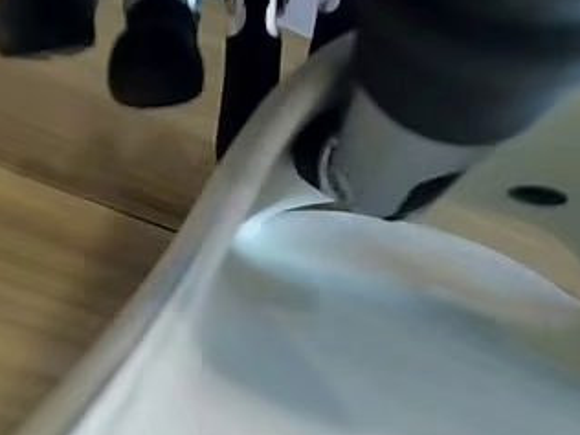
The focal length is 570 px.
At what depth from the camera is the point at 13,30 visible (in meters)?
0.111

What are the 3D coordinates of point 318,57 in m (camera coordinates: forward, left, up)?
(0.109, -0.005, 0.030)

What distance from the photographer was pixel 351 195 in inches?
4.62

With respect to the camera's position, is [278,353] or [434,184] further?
[278,353]

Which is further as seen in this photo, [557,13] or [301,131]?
[301,131]

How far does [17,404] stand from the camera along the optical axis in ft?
0.532

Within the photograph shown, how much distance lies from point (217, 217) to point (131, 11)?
0.050 meters

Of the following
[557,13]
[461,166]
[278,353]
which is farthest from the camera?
[278,353]

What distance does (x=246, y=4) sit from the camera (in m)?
0.131

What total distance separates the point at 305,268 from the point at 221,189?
0.231 ft

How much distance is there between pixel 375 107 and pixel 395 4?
0.022m

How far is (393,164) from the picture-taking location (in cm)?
9.9

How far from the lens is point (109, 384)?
0.444 feet

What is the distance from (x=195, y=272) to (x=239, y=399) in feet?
0.118

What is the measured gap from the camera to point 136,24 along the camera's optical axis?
0.126 metres

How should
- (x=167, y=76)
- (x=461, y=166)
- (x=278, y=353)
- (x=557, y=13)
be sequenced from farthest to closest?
(x=278, y=353) → (x=167, y=76) → (x=461, y=166) → (x=557, y=13)

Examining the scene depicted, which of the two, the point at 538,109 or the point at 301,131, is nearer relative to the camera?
the point at 538,109

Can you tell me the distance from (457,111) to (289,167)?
59 millimetres

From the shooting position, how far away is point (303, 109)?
0.111 meters

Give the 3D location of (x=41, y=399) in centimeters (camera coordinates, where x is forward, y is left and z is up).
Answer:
(16.4, 7.5, -5.5)

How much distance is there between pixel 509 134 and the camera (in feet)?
0.277

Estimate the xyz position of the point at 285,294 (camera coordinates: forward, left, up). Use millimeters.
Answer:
(182, 2, -24)

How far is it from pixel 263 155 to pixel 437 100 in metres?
0.045
